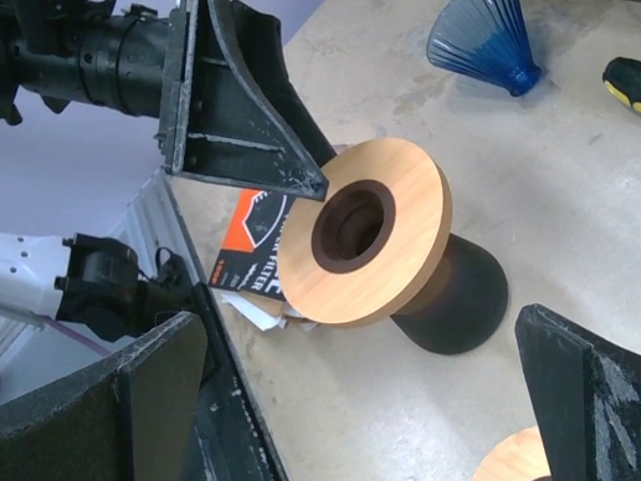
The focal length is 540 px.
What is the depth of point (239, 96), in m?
0.29
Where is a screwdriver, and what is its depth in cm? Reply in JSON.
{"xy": [640, 85], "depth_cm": 37.7}
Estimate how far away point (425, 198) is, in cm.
29.5
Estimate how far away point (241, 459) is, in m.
0.49
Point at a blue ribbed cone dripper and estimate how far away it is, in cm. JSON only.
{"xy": [478, 47], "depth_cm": 45.6}
